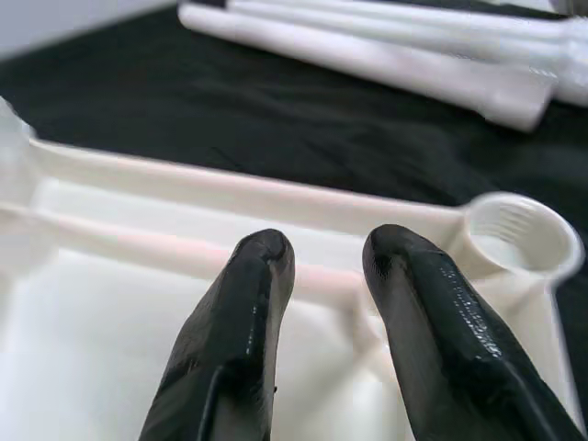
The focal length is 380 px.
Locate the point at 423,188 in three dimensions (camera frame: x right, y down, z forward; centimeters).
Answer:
(9.0, -2.3, 27.2)

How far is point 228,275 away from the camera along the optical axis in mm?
71

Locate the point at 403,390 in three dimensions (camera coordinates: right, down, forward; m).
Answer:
(0.021, 0.034, 0.075)

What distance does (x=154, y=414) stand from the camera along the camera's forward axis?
2.24 inches

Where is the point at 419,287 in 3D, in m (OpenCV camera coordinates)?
(0.022, 0.012, 0.068)

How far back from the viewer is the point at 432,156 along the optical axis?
0.980 ft

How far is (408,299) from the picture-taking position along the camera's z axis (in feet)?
0.233

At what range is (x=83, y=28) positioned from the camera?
1.244 ft

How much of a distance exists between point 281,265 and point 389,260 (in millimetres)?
23

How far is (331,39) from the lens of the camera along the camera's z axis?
1.270 ft

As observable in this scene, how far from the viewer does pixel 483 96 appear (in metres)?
0.317

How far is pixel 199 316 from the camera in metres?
0.065

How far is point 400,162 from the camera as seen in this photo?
296 mm
